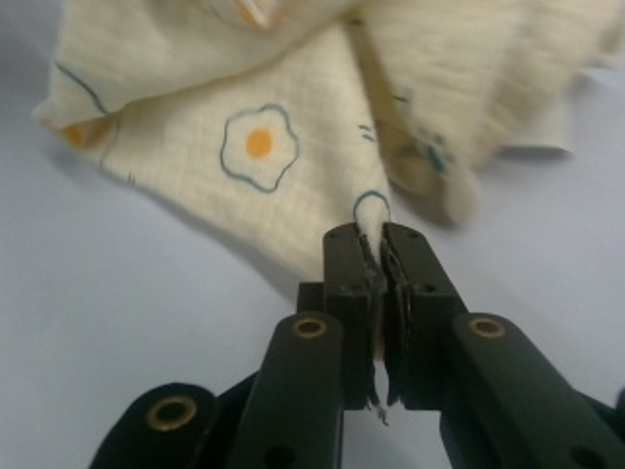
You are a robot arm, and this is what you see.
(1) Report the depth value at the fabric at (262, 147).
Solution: roughly 12.7 centimetres
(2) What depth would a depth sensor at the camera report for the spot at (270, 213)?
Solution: roughly 11.9 centimetres
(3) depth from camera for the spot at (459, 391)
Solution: roughly 6.3 centimetres
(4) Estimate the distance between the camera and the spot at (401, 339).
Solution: roughly 7.5 centimetres
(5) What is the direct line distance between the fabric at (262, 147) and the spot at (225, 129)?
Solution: roughly 1.6 centimetres
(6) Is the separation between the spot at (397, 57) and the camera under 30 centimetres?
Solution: yep
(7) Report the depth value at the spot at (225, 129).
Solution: roughly 13.5 centimetres
